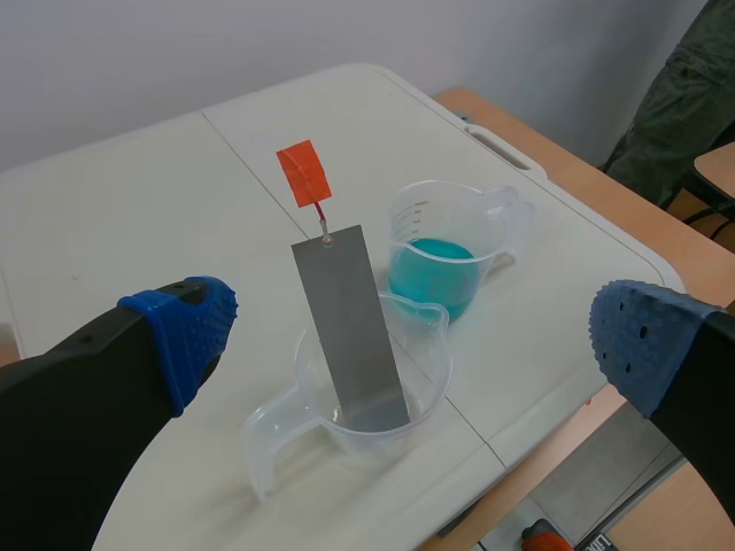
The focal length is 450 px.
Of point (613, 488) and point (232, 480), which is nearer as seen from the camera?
point (232, 480)

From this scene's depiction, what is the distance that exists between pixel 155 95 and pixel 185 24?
0.11 metres

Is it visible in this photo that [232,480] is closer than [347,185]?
Yes

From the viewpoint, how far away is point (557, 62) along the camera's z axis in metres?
1.25

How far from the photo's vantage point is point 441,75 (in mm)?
1014

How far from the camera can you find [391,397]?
325 mm

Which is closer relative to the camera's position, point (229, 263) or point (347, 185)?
point (229, 263)

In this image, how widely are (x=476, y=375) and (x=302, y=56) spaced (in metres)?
0.67

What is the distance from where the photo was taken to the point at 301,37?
2.499ft

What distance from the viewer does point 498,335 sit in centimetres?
38.9

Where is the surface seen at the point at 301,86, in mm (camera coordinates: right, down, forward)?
(-99, -281, 639)

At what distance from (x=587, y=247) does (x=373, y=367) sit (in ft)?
0.92

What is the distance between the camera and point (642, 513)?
0.52 meters

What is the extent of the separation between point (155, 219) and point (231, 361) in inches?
7.60

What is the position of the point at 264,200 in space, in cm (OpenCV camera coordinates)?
(-11.5, -9.1, 48.7)

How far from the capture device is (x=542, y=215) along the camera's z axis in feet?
1.60

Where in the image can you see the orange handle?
(304, 172)

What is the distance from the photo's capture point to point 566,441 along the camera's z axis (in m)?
0.53
